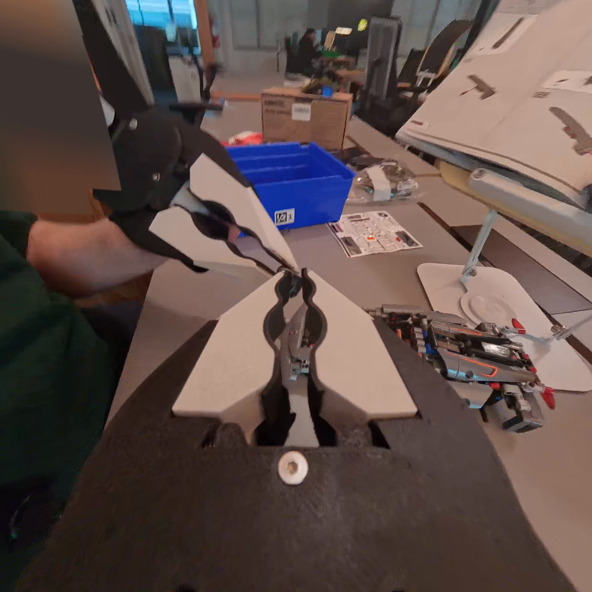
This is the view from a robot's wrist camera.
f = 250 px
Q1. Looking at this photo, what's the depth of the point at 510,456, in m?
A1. 0.246 metres

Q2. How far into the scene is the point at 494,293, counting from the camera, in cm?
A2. 40.0 centimetres

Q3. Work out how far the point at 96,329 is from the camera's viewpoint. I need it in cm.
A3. 36.8 centimetres

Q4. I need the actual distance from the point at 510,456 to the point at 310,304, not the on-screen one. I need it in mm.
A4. 295 millimetres

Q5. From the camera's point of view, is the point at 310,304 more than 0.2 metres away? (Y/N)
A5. N

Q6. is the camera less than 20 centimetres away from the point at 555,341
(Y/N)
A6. N

